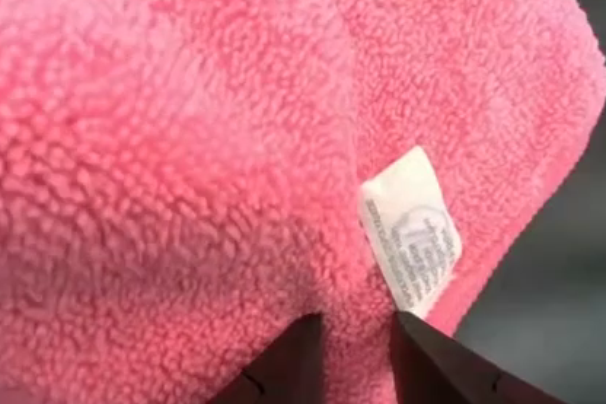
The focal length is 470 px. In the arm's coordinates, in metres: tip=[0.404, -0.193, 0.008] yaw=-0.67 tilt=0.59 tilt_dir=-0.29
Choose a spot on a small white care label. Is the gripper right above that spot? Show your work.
Small white care label: at (411, 229)
Going straight down, the gripper lands at: (357, 336)
Error right in the image: about 0.014 m
Error up in the image: about 0.024 m
Image right, in the arm's axes = (cos(yaw), sin(yaw)) = (cos(-0.67), sin(-0.67)) = (0.784, -0.621)
Image up, in the arm's axes = (-sin(yaw), cos(yaw)) = (0.621, 0.784)
Move = error right * image right + error up * image up = 0.014 * (0.784, -0.621) + 0.024 * (0.621, 0.784) = (0.026, 0.010) m
Target = tip + move = (0.404, -0.193) + (0.026, 0.010) = (0.430, -0.183) m
Distance to move = sqrt(0.026^2 + 0.010^2) = 0.028 m
Lined up (within 0.02 m)? 0.028 >= 0.02, so no
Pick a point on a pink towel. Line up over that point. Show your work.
Pink towel: at (121, 206)
Going straight down, the gripper lands at: (357, 336)
Error right in the image: about -0.050 m
Error up in the image: about 0.031 m
Image right, in the arm's axes = (cos(yaw), sin(yaw)) = (cos(-0.67), sin(-0.67)) = (0.784, -0.621)
Image up, in the arm's axes = (-sin(yaw), cos(yaw)) = (0.621, 0.784)
Move = error right * image right + error up * image up = -0.050 * (0.784, -0.621) + 0.031 * (0.621, 0.784) = (-0.020, 0.055) m
Target = tip + move = (0.404, -0.193) + (-0.020, 0.055) = (0.384, -0.138) m
Distance to move = sqrt((-0.020)^2 + 0.055^2) = 0.059 m
Already lined up (within 0.02 m)? 0.059 >= 0.02, so no
